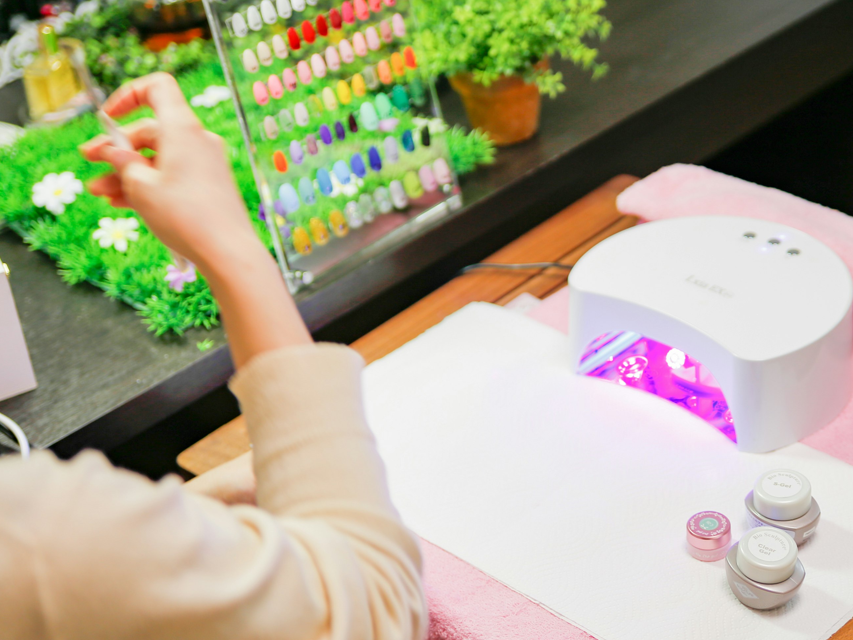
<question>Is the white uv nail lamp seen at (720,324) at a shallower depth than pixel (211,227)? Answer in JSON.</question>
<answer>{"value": false}</answer>
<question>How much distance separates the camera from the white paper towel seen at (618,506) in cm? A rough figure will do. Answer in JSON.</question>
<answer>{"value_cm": 110}</answer>
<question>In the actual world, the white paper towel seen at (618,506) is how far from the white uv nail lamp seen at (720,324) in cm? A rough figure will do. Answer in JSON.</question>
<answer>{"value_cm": 13}</answer>
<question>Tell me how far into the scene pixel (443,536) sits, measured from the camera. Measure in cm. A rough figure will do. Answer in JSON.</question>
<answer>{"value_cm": 109}</answer>
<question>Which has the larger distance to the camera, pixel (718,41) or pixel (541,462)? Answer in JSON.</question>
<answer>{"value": "pixel (718,41)"}</answer>
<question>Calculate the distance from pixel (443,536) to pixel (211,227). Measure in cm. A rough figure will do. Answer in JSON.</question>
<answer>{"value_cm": 30}</answer>
